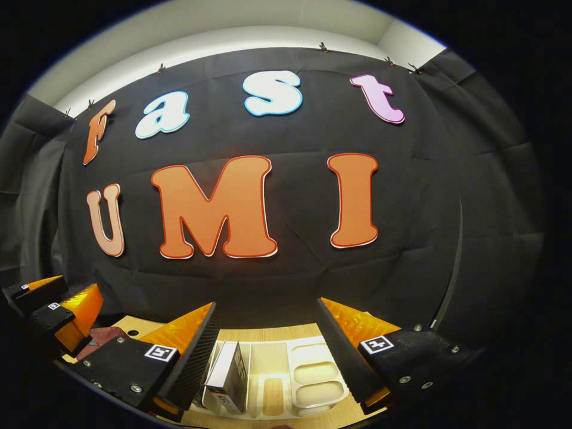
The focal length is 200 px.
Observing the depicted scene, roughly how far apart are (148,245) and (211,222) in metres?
0.24

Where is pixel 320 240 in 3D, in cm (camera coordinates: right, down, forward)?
(9.5, 8.0, 51.2)

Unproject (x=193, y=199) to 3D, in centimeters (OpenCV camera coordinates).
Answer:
(-24.7, -4.8, 46.7)

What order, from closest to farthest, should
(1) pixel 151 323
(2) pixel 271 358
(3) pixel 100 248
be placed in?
(2) pixel 271 358 → (3) pixel 100 248 → (1) pixel 151 323

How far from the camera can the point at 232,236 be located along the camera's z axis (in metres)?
0.48

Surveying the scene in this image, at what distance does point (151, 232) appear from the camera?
1.547 ft

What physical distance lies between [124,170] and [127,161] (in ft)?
0.12

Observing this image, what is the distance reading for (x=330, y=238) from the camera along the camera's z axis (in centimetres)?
51.5

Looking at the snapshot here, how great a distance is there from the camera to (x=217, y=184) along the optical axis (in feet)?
1.53

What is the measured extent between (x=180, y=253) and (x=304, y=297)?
16.26 inches

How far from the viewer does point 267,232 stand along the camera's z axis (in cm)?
49.0

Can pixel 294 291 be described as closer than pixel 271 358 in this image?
No

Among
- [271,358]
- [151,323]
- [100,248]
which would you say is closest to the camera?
[271,358]

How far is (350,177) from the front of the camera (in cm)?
50.3

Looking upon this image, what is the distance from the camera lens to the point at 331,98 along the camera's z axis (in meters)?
0.51

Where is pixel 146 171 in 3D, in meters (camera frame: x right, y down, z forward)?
(-0.422, -0.158, 0.459)

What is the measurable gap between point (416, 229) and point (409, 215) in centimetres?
6.9

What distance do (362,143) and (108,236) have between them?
3.064ft

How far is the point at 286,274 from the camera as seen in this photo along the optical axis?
0.52 meters

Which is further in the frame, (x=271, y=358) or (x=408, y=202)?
(x=408, y=202)

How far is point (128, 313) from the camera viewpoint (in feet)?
1.75

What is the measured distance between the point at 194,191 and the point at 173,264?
26.6cm
